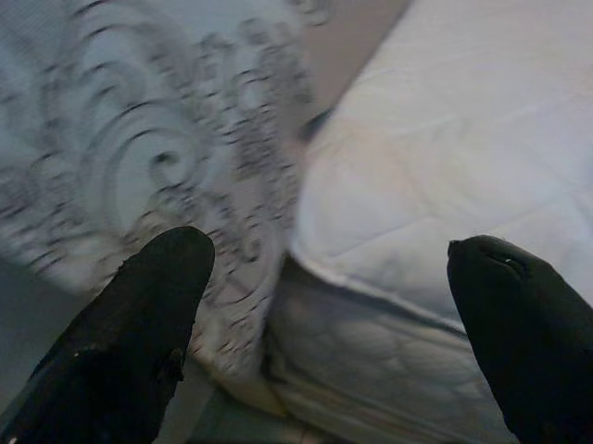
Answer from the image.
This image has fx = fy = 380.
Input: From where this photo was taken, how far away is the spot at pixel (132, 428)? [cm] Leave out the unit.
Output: 6.5
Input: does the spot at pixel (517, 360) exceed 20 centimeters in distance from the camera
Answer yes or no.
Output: no
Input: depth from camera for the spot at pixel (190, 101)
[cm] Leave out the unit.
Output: 22.3
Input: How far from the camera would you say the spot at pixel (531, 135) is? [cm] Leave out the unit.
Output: 35.2
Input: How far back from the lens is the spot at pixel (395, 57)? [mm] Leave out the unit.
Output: 463
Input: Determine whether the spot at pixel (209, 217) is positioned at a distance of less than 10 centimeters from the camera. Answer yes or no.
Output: no
